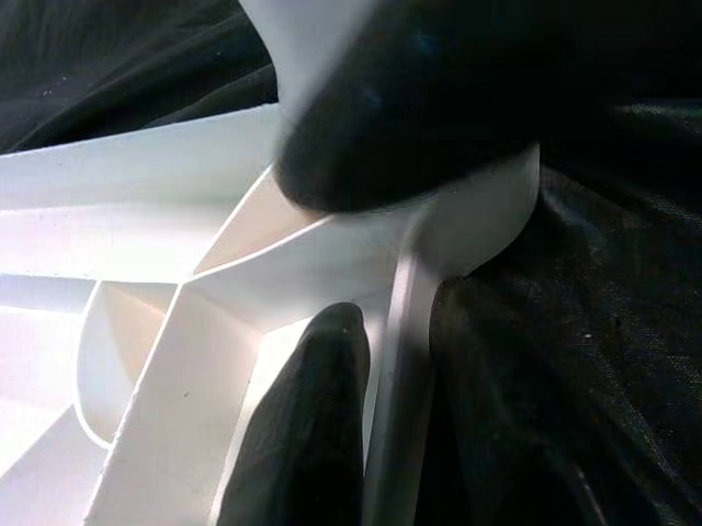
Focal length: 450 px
1. What is the depth value of the corner socket located at (483, 218) (centimetres)?
Looks like 10.6 cm.
2. Does the surface at (428, 217) or the surface at (161, 480) sit farther from the camera?
I'd go with the surface at (161, 480).
3. What's the camera depth reading for the surface at (156, 399) (centimetres)?
It's roughly 10.8 cm from the lens.
4. Compared with the surface at (224, 354), is the surface at (561, 307) closer to the camera?
yes
5. distance from camera to the surface at (194, 510) (centimetres)?
It's about 12.3 cm away.
6. Is the surface at (239, 392) out past 20 cm from the camera?
no
7. What is the distance between the surface at (194, 510) and the corner socket located at (483, 218), measured point to point (centimetres)?
It comes to 10.9 cm.
